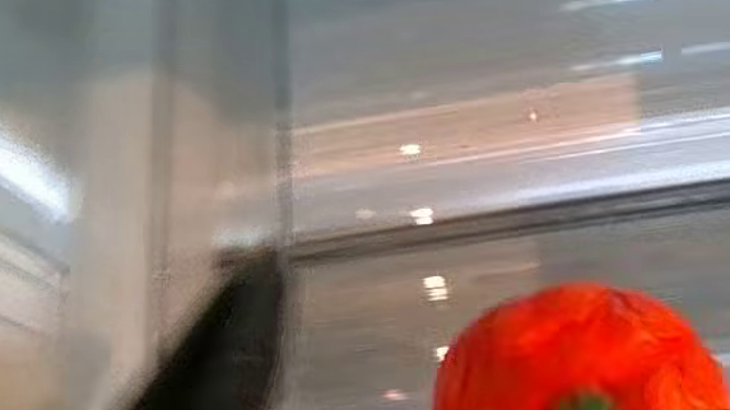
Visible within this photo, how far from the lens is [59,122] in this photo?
11.96 inches

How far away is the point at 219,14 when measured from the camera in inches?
12.14

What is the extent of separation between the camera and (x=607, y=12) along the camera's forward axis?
0.952ft

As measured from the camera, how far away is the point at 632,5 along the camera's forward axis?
0.289m

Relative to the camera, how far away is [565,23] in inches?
11.51

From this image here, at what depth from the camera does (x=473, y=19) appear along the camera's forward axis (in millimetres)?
298

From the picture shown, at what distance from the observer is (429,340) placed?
316 millimetres

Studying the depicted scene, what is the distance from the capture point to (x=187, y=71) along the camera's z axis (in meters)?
0.312
